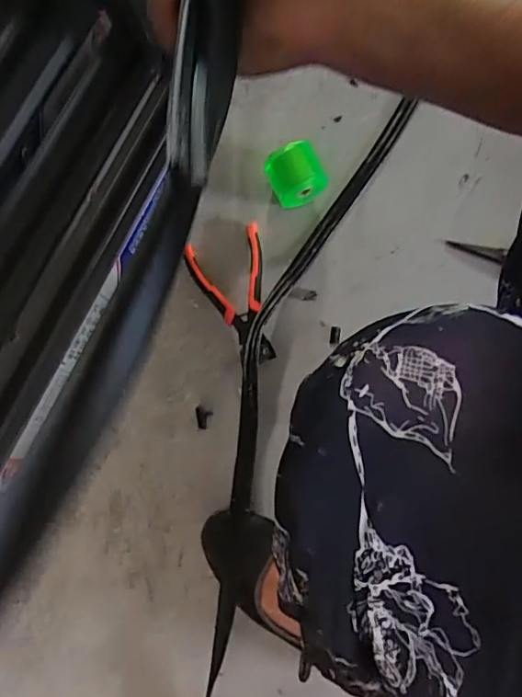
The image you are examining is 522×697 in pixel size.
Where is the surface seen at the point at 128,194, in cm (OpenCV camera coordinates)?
(-15.8, -18.3, 64.9)

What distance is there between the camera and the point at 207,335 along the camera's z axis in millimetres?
660

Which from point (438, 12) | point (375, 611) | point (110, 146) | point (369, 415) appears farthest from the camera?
point (110, 146)

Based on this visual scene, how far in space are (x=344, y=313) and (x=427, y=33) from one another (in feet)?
1.212

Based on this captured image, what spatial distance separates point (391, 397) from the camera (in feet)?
0.672

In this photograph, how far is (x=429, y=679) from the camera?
23.2 cm

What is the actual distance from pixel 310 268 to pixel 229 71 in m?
0.377

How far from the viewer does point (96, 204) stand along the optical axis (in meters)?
0.651

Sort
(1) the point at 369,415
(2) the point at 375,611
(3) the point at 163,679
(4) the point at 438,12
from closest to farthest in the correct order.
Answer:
(1) the point at 369,415 < (2) the point at 375,611 < (4) the point at 438,12 < (3) the point at 163,679

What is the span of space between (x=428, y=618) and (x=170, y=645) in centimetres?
47.3

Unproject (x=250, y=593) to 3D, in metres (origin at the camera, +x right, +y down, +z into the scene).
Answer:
(-0.011, 0.260, 0.579)

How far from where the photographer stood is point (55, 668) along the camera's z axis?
0.591 m

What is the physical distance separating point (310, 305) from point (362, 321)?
0.217 ft

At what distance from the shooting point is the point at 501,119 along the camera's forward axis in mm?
365

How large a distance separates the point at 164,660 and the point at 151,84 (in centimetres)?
65.1

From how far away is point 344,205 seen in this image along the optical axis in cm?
66.6

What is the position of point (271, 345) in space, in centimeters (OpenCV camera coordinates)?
(1.2, -0.4, 62.8)

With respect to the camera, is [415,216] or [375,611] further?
[415,216]

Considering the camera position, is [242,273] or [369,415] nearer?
[369,415]

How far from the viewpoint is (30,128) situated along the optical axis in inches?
25.52

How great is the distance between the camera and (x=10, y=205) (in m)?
0.644

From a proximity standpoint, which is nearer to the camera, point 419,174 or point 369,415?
point 369,415

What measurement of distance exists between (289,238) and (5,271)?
0.347 meters
